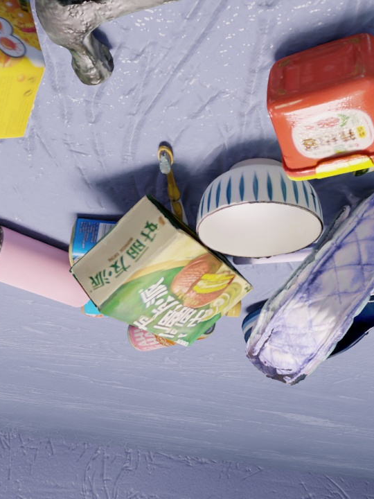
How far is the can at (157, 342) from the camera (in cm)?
100.2
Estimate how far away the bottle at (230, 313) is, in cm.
87.9
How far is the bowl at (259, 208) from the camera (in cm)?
60.9
